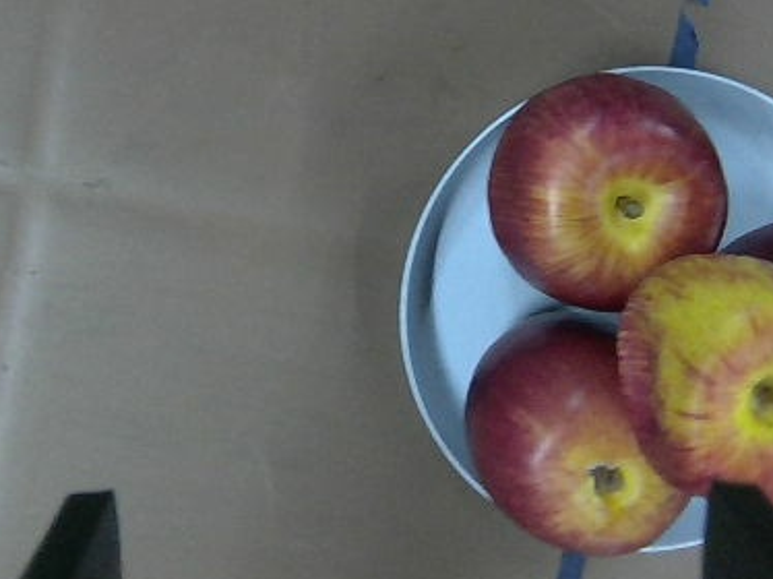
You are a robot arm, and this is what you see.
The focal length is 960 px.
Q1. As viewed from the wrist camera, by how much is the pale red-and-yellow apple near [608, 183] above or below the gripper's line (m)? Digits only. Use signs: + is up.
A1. 0.038

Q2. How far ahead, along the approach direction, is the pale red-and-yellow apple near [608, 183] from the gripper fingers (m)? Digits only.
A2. 0.140

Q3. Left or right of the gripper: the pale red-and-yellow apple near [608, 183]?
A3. right

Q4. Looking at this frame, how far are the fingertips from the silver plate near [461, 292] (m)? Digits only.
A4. 0.197

